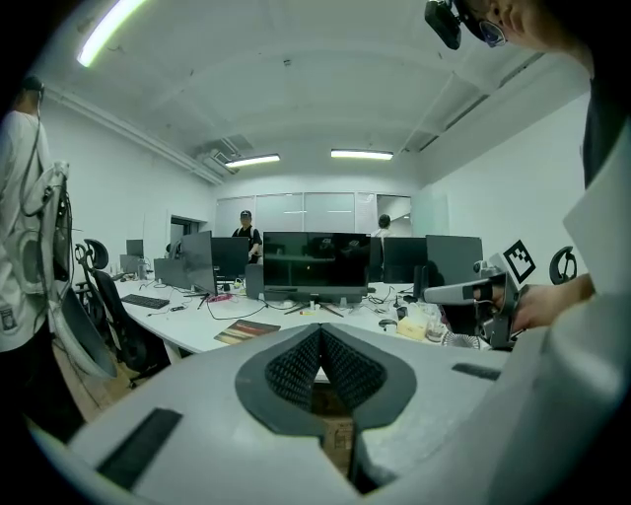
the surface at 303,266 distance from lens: 3 feet
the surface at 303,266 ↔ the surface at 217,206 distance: 13 feet
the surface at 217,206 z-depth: 12 feet
